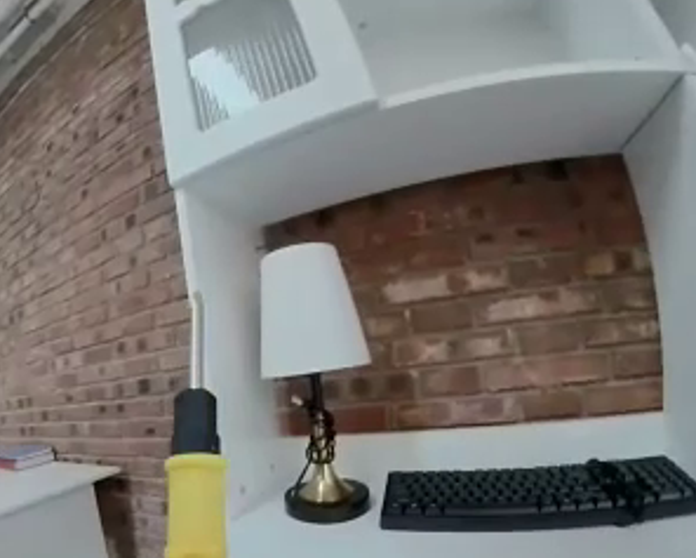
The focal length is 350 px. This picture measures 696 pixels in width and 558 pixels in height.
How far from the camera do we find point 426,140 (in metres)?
0.555

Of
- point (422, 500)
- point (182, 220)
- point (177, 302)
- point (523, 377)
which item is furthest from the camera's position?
point (177, 302)

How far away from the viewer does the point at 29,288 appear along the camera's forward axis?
976 millimetres

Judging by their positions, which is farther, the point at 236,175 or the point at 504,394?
the point at 504,394

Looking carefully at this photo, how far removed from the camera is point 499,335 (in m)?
0.684

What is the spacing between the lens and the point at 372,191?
2.293ft

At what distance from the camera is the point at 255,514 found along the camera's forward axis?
0.437 m

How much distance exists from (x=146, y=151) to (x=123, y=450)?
885 mm

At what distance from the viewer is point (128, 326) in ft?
2.790

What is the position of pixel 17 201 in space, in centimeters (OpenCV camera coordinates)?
(-124.5, -42.7, 106.4)

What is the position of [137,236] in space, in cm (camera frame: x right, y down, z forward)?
(-55.5, -14.8, 88.7)

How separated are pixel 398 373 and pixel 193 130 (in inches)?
21.49

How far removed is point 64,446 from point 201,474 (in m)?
1.250

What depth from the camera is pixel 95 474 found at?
686 millimetres

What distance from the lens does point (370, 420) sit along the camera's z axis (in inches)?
27.26

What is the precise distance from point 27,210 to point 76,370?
71.0cm

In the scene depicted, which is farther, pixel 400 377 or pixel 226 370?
pixel 400 377

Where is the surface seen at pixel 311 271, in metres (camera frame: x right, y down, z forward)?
(-0.047, -0.010, 0.491)

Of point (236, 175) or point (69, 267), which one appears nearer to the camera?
point (236, 175)

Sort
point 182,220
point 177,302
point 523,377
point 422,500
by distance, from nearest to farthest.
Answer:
point 422,500, point 182,220, point 523,377, point 177,302

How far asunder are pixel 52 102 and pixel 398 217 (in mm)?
1357

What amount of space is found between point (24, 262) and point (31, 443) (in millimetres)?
734

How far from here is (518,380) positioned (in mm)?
662
